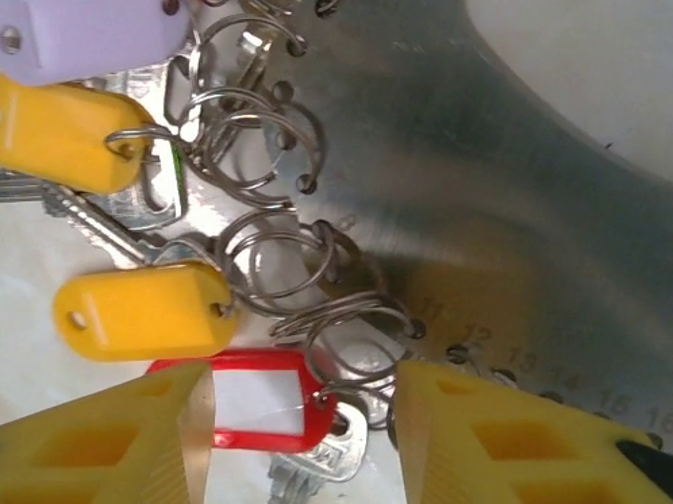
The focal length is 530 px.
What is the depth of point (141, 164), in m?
0.12
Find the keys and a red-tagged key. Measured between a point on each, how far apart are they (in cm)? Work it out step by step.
Keys: at (146, 314), depth: about 12.0 cm
Red-tagged key: at (262, 403), depth: about 12.1 cm
Gap in the image plane: about 3.3 cm
Depth gap = 12.1 - 12.0 = 0.1 cm
Distance = sqrt(gap in the image plane^2 + depth gap^2) = sqrt(3.3^2 + 0.1^2) = 3.3 cm
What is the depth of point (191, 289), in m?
0.12
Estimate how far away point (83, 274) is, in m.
0.13
